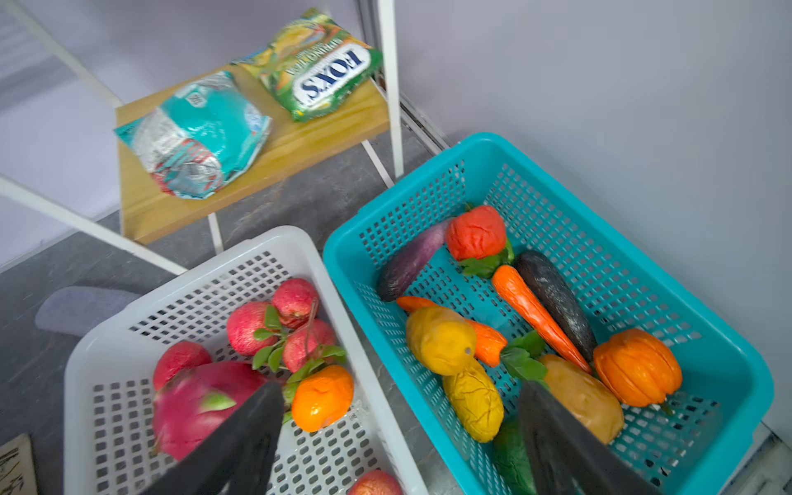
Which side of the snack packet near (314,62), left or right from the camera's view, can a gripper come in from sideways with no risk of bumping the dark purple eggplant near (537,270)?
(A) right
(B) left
(B)
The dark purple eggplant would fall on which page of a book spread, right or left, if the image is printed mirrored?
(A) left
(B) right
(A)
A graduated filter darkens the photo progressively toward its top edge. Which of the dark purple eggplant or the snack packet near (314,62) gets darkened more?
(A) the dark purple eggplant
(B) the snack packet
(B)
